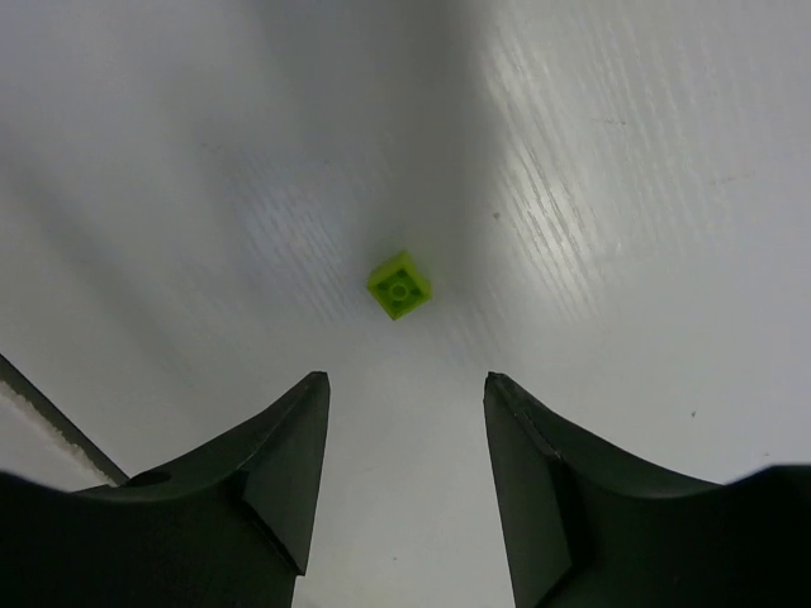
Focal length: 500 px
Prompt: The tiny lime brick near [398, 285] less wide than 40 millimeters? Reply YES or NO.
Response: YES

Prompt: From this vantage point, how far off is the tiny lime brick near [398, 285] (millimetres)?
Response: 166

